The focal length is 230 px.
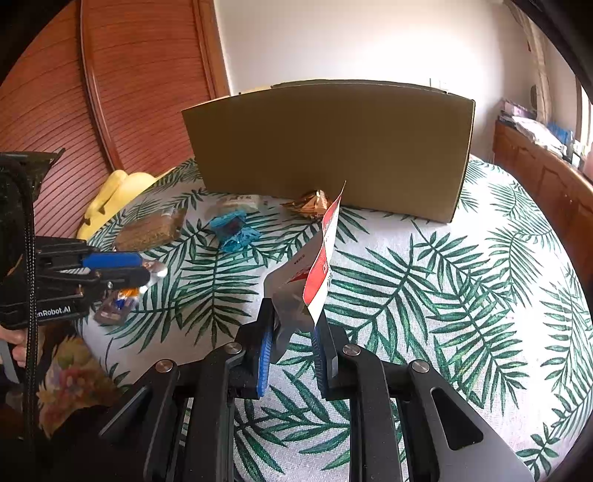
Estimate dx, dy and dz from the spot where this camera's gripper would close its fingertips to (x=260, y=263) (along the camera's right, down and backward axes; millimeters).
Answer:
(-25, -22, -53)

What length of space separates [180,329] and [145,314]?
0.041 metres

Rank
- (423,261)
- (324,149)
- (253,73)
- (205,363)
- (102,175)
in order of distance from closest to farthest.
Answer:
(205,363) < (423,261) < (324,149) < (102,175) < (253,73)

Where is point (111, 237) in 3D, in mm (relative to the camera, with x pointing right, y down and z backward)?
(-261, -13, -259)

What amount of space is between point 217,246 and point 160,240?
71mm

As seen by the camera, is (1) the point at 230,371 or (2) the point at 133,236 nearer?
(1) the point at 230,371

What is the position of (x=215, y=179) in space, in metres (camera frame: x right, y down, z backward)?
(-0.096, -0.086, -0.276)

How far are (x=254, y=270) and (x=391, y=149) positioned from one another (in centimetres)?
15.1

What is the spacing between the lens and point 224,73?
1.655 m

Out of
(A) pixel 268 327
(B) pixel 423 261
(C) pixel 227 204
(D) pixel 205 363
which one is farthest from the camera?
(C) pixel 227 204

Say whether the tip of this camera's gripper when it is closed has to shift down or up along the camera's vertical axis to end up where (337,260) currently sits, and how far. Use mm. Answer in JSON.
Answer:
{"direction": "up", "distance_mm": 25}

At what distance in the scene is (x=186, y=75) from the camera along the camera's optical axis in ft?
2.677

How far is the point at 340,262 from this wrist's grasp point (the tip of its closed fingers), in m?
0.061

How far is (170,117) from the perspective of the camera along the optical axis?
2.707ft

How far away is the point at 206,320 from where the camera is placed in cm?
14.6

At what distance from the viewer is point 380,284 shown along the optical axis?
15.0 cm

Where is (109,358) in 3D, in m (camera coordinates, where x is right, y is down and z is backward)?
(-0.140, 0.087, -0.118)

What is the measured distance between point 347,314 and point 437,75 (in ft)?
6.913

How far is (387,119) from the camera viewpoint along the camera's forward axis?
149 millimetres

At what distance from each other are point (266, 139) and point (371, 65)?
189.9 cm

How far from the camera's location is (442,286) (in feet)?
0.454

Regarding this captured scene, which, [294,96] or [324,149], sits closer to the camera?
[294,96]

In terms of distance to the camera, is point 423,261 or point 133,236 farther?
point 133,236

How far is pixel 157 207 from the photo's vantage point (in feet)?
0.974

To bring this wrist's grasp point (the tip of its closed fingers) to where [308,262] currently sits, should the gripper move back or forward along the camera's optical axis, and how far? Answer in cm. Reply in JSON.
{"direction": "back", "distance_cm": 3.3}

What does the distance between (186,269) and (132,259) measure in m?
0.058

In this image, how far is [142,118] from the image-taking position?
693 millimetres
